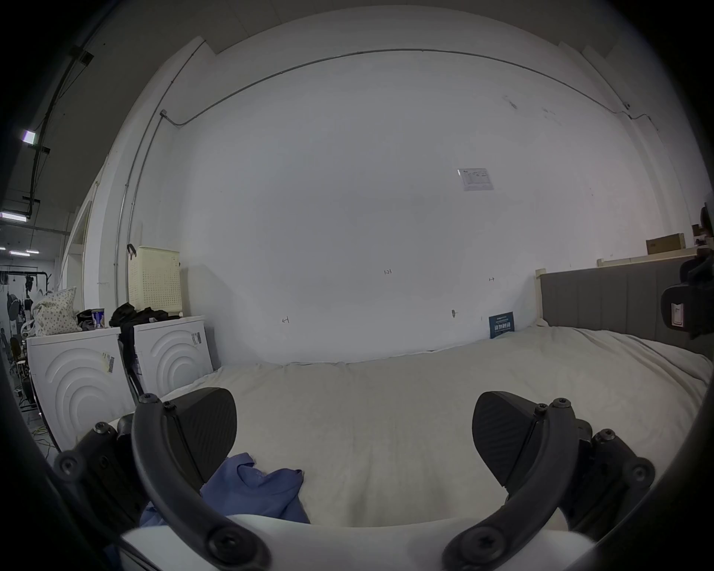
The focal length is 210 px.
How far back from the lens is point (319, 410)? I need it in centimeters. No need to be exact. ~60 centimeters
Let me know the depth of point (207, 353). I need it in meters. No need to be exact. ~1.15 meters
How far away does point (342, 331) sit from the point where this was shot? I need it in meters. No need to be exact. ~1.18 meters
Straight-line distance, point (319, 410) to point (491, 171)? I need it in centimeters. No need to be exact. ~162 centimeters
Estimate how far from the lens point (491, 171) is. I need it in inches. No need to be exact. ~43 inches
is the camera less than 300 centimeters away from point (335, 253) yes
